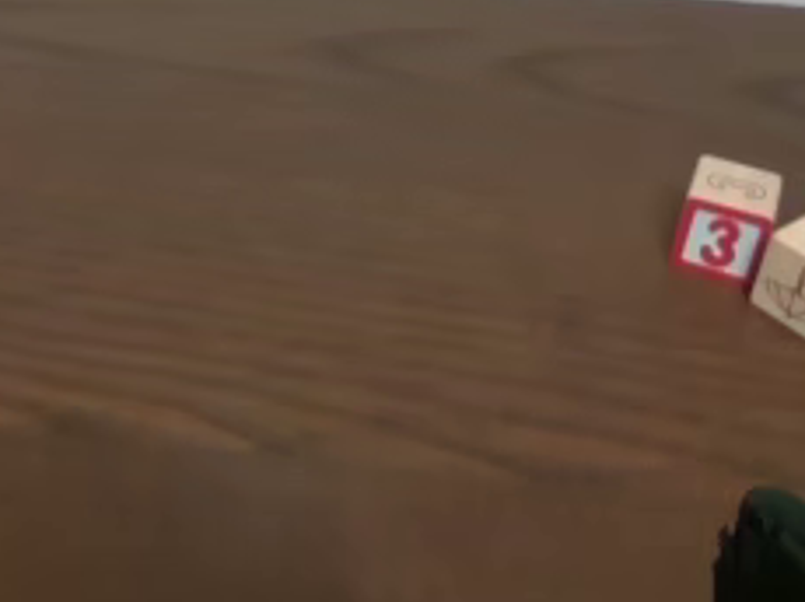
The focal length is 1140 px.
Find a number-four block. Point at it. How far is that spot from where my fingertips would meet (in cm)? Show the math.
Where the fingertips would meet: at (301, 544), depth ≈ 9.5 cm
Number-four block: at (729, 215), depth ≈ 38.5 cm
Forward = object depth - fingertip depth = 38.5 - 9.5 = 29.0 cm
Right of the fingertips ≈ 14.2 cm
Down from the fingertips ≈ -0.9 cm
Distance = √(forward² + right² + down²) = √(29.0² + 14.2² + (-0.9)²) = 32.3 cm
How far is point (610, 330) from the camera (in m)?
0.370
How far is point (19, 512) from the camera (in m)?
0.295
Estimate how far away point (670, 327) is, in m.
0.373
